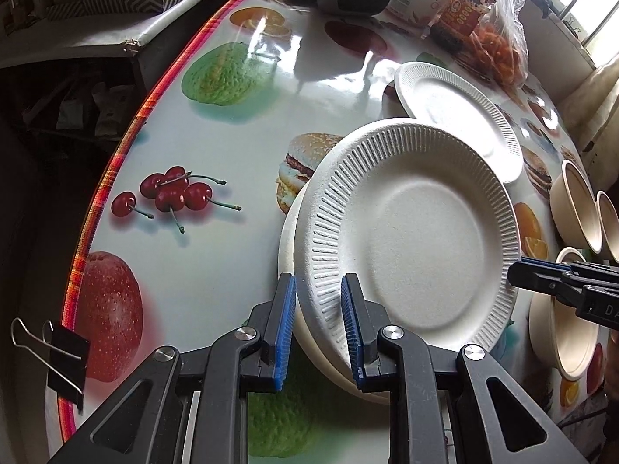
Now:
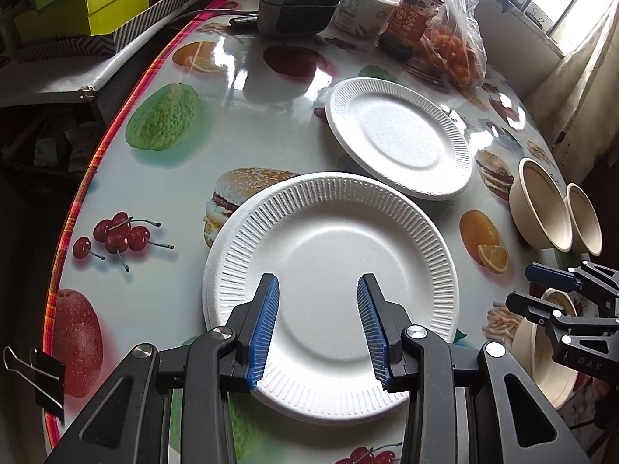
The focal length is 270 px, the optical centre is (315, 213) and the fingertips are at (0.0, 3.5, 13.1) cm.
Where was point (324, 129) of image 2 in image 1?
[393, 107]
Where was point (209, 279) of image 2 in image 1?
[287, 244]
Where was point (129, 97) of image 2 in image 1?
[182, 52]
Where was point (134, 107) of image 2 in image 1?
[191, 60]
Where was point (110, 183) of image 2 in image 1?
[162, 135]
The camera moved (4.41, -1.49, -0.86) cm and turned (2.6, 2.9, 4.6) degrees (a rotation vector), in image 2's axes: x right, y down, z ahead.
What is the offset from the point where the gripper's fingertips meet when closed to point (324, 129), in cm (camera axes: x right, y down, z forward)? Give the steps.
Same point in image 1: (393, 107)
Lens distortion: too large to triangulate
Depth by eye ≈ 25.0 cm
Right of the camera ≈ 0.8 cm
Down from the camera ≈ -8.0 cm
Offset = (right, down, depth) − fingertips = (0.8, -8.0, 25.0) − (0.0, 3.5, 13.1) = (0.8, -11.5, 11.9) cm
If I closed now, would that point be between the fingertips? no
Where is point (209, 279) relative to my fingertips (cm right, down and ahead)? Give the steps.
Same point in image 1: (287, 244)
Lens distortion: too large to triangulate
Depth by eye ≈ 15.2 cm
Right of the camera ≈ -6.5 cm
Down from the camera ≈ 4.0 cm
Offset = (right, down, depth) − fingertips = (-6.5, 4.0, 15.2) − (0.0, 3.5, 13.1) = (-6.5, 0.5, 2.1) cm
If I closed now, would that point be between the fingertips? no
